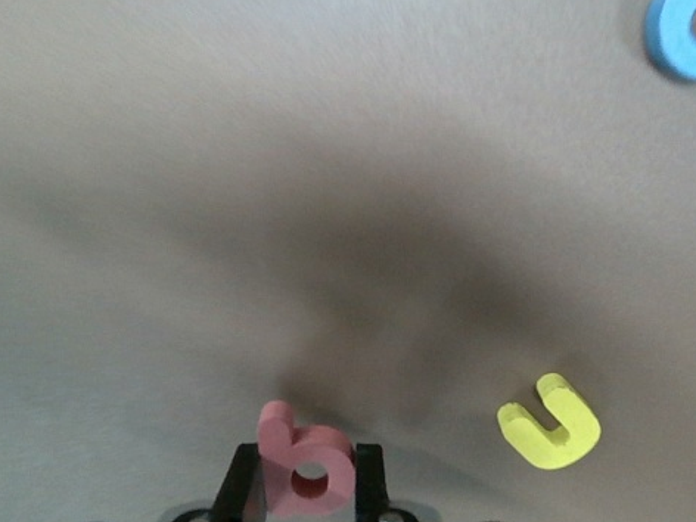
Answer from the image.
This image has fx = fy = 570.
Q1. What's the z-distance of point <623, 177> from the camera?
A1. 5.5 inches

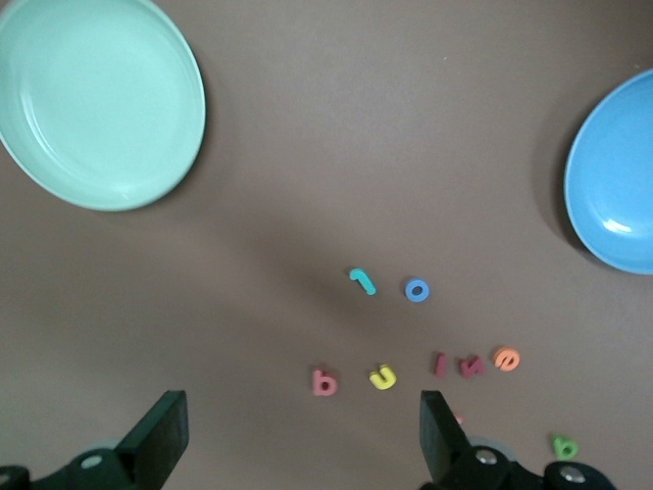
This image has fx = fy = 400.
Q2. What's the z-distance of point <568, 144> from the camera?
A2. 15.3 inches

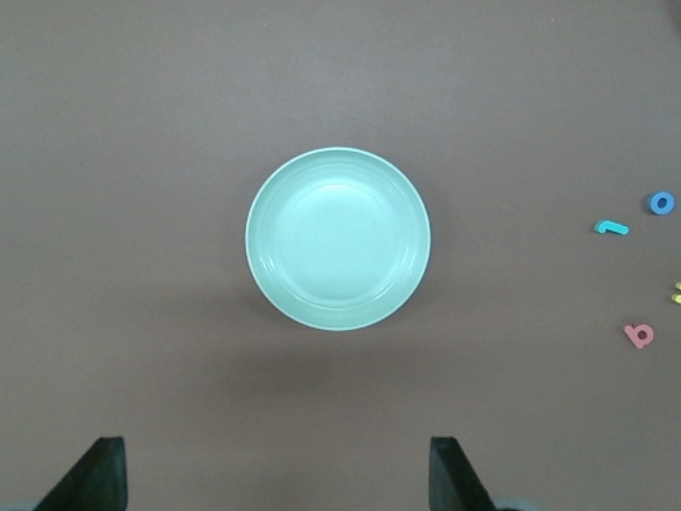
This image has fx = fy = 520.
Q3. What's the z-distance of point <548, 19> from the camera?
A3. 21.6 inches

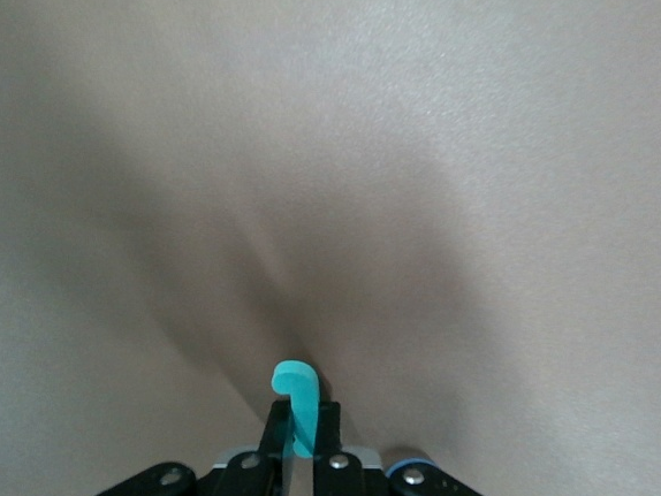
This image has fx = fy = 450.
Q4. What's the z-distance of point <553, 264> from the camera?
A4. 5.6 inches

